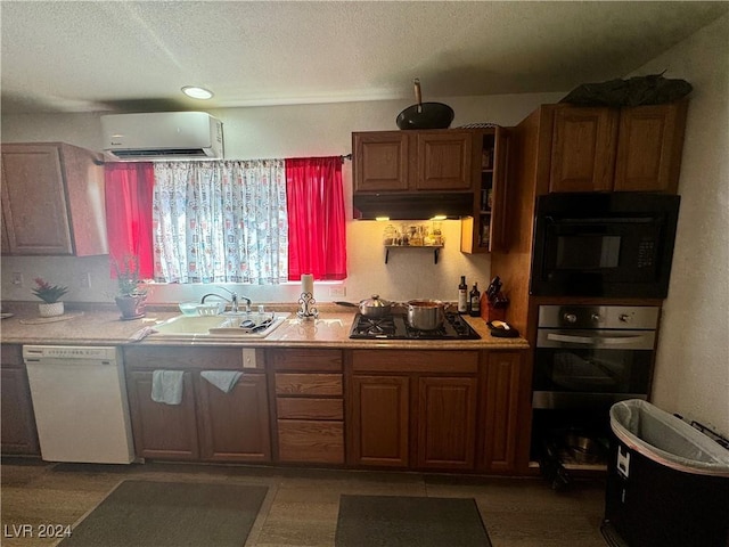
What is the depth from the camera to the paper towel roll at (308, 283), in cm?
230.9
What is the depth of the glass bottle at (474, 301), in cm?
233.0
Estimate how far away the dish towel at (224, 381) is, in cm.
185.9
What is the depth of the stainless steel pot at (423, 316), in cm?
195.7
